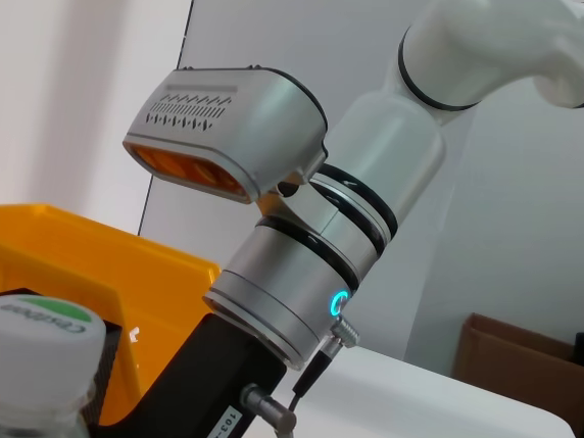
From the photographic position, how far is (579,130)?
2.56m

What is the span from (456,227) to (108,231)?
2298 millimetres

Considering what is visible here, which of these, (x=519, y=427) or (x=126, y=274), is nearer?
(x=126, y=274)

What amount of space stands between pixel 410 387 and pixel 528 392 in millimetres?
1956

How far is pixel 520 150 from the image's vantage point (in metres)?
2.59

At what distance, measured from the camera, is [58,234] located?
547mm

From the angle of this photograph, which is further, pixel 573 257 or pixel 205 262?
pixel 573 257

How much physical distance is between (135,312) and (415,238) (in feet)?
1.38

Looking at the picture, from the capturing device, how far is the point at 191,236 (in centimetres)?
87.5

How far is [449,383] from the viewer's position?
0.76 metres

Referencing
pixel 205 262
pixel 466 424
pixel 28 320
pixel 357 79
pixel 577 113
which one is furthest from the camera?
pixel 577 113

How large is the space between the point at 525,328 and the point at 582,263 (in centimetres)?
35.8

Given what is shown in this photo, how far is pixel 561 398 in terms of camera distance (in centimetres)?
242.3

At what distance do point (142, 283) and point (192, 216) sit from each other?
13.95 inches

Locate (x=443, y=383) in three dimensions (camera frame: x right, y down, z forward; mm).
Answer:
(182, 198, 753)

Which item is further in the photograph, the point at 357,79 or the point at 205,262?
the point at 357,79

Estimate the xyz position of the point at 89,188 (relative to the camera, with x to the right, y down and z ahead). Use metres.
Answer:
(-0.236, -0.036, 0.726)

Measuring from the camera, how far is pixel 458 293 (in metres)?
2.70

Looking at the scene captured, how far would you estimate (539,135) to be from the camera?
2.58 meters

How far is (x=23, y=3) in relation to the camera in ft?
1.77

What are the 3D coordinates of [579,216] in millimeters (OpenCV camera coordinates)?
(1190, -9, 2609)

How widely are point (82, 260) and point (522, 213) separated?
2381 millimetres

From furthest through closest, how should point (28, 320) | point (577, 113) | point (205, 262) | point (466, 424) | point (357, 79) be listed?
point (577, 113) → point (357, 79) → point (466, 424) → point (205, 262) → point (28, 320)
